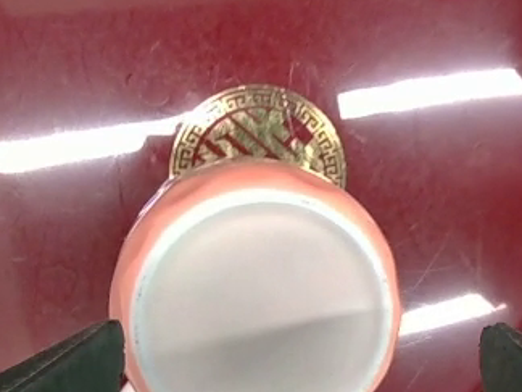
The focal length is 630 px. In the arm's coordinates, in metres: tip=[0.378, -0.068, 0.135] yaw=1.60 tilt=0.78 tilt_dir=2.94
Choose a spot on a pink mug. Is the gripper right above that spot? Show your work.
Pink mug: at (255, 302)
Spot straight below the gripper: (283, 316)
Gap right in the image ≈ -0.008 m
Gap up in the image ≈ 0.004 m
Image right, in the arm's axes = (cos(yaw), sin(yaw)) = (cos(1.60), sin(1.60)) = (-0.029, 1.000)
Image up, in the arm's axes = (-sin(yaw), cos(yaw)) = (-1.000, -0.029)
Move = gap right × image right + gap up × image up = -0.008 × (-0.029, 1.000) + 0.004 × (-1.000, -0.029) = (-0.004, -0.008) m
Target = tip + move = (0.378, -0.068) + (-0.004, -0.008) = (0.374, -0.076) m
Length of the move = √((-0.004)² + (-0.008)²) = 0.009 m
Lined up (within 0.02 m)? 0.009 < 0.02, so yes
